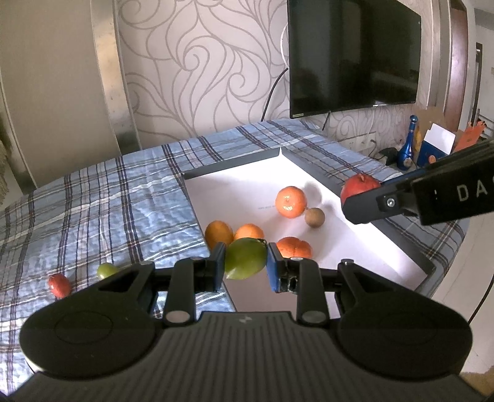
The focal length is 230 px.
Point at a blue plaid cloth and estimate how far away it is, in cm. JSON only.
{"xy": [122, 211], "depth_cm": 33.3}
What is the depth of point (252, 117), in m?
0.708
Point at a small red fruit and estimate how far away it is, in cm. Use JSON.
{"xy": [359, 183], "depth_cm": 14.3}
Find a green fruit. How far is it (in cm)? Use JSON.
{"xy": [246, 257], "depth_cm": 14.4}
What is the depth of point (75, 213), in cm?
33.2
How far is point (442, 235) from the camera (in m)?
0.224
